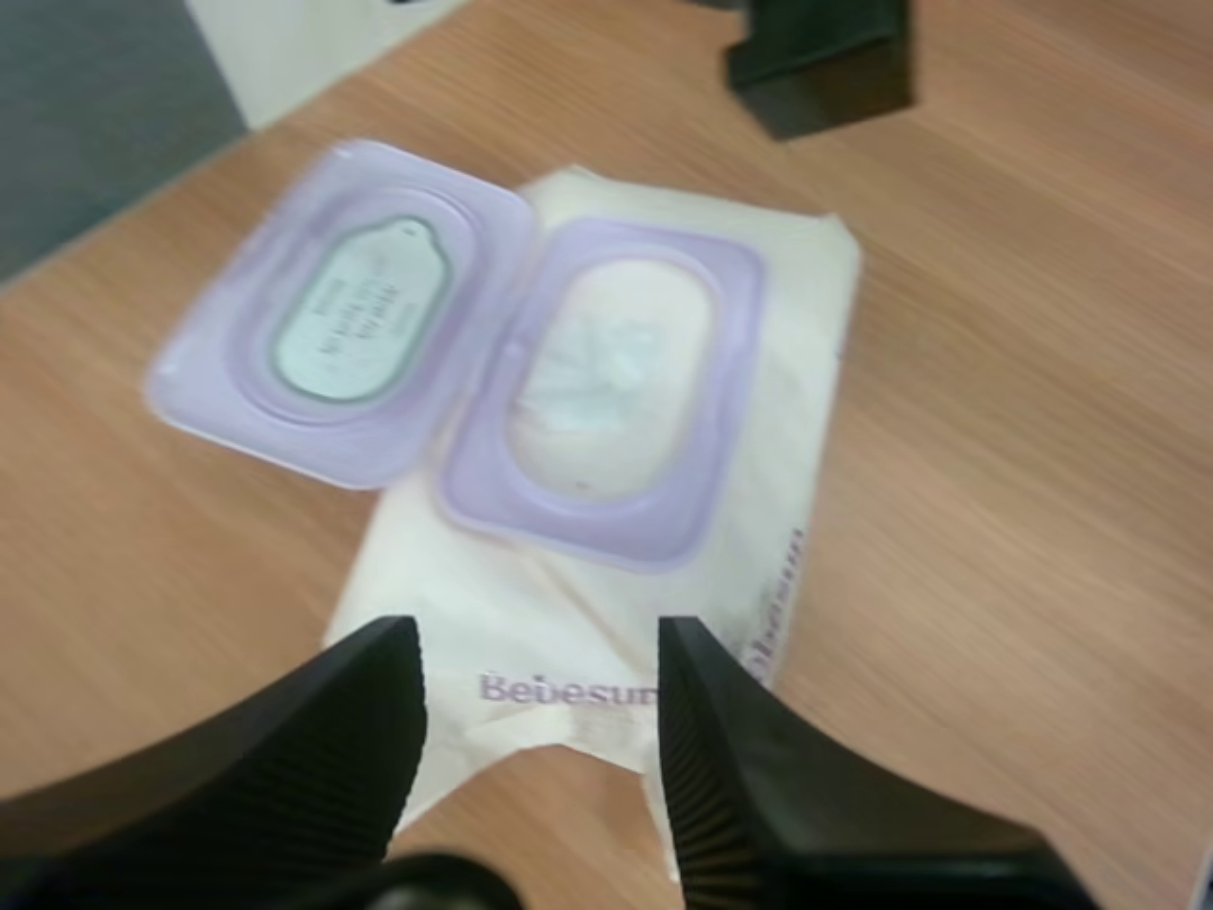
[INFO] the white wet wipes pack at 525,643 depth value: 0.17 m.
